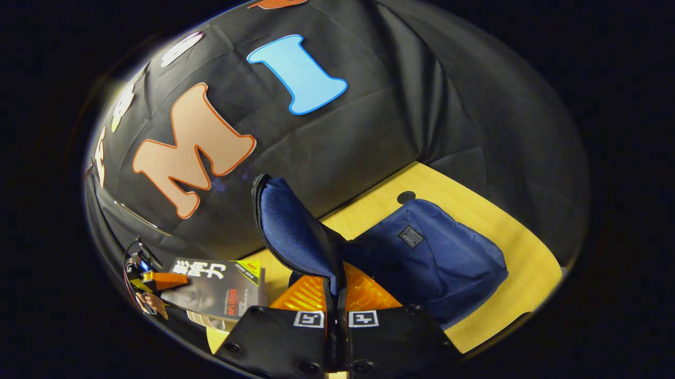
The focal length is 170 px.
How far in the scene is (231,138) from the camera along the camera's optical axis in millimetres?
333

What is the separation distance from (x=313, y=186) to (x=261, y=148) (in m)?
0.187

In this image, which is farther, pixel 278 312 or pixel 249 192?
pixel 249 192

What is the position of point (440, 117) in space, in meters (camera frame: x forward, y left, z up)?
(0.443, -0.356, 0.301)

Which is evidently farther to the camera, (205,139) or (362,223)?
(362,223)

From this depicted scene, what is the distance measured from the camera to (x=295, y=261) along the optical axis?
96mm

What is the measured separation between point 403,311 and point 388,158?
1.620 ft

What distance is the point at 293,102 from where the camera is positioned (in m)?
0.339

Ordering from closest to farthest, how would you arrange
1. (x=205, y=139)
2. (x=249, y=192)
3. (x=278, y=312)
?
(x=278, y=312), (x=205, y=139), (x=249, y=192)

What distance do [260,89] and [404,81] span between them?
0.403 metres

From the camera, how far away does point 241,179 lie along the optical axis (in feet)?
1.292

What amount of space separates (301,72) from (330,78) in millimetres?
76

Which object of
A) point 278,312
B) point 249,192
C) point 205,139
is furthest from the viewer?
point 249,192

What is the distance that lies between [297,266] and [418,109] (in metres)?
0.556

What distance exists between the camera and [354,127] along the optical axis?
0.410 m

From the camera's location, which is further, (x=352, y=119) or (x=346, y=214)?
(x=346, y=214)

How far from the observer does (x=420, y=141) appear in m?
0.492

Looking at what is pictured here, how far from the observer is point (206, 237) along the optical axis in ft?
1.465

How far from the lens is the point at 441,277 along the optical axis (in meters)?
0.184

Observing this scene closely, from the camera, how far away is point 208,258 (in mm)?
499

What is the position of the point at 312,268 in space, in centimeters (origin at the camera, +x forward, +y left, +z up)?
(9.6, 1.6, -5.3)

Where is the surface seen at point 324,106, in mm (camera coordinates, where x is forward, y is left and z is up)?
(362, 31, 244)

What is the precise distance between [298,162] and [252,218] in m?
0.246
